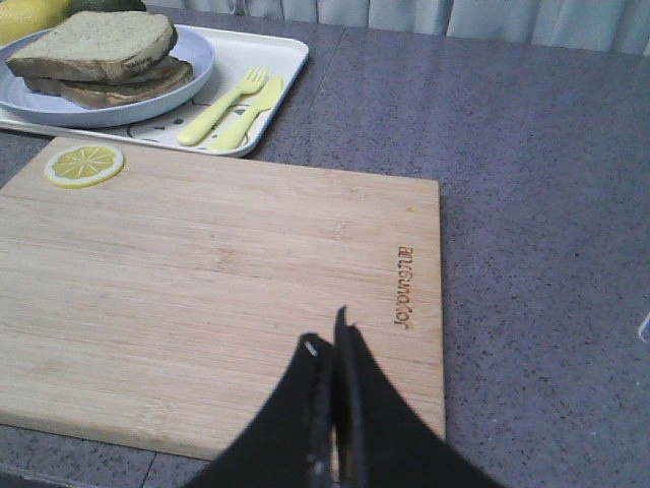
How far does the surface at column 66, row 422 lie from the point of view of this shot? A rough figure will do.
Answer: Approx. 10 in.
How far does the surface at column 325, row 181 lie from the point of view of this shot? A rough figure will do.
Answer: Approx. 16 in.
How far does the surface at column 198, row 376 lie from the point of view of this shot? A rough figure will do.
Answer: Approx. 11 in.
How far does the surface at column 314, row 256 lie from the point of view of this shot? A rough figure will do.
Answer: Approx. 13 in.
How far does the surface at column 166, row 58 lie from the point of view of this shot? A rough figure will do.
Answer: Approx. 20 in.
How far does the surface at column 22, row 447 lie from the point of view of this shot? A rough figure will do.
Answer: Approx. 10 in.
